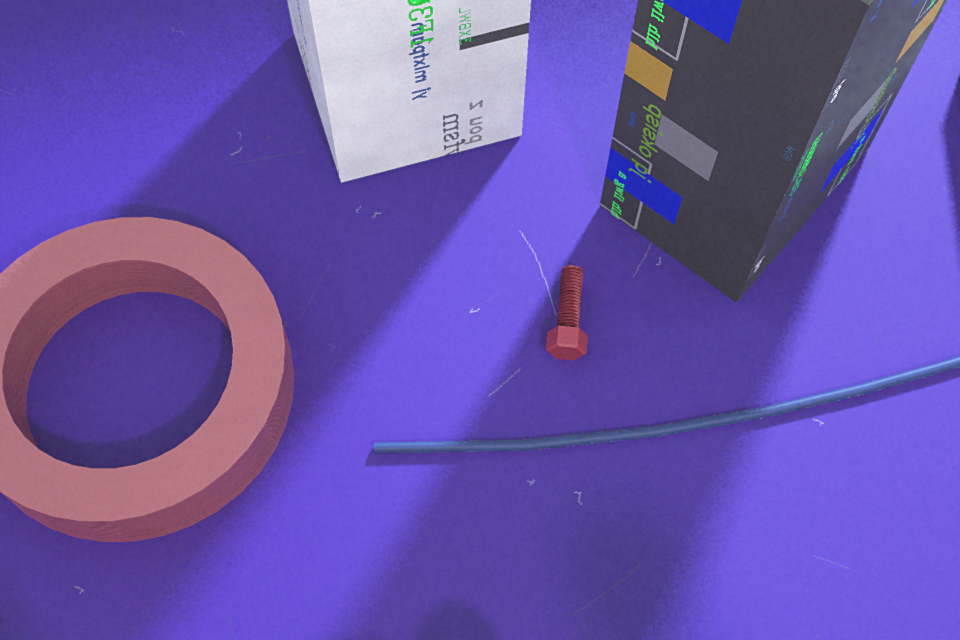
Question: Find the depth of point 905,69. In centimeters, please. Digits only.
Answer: 41.2

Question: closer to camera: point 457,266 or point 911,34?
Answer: point 911,34

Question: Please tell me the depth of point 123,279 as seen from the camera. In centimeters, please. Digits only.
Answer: 42.7

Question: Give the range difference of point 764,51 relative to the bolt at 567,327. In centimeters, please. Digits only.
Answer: -8.9

